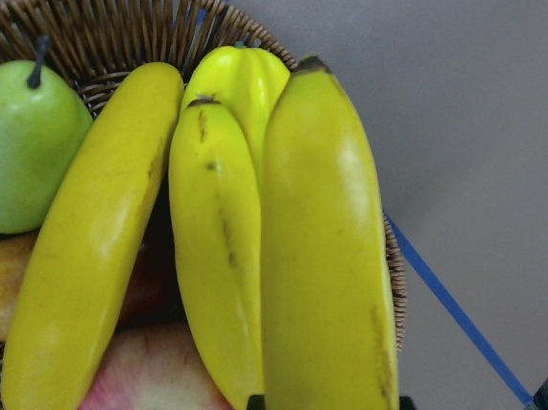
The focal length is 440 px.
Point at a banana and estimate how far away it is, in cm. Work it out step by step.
Location: (83, 259)
Endpoints: (44, 223), (136, 253)
Size in the image = √((136 − 44)² + (253 − 223)²) = 97 px
Physical size ≈ 3.8 cm
Depth = focal length × physical size / size in the image = 440 × 3.8 / 97 = 17.2 cm
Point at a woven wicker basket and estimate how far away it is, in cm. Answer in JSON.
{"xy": [110, 24], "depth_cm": 24.6}
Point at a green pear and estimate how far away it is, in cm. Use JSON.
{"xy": [37, 122], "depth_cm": 18.1}
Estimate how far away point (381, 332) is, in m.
0.13
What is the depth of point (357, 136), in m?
0.14
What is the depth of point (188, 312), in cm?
18.9
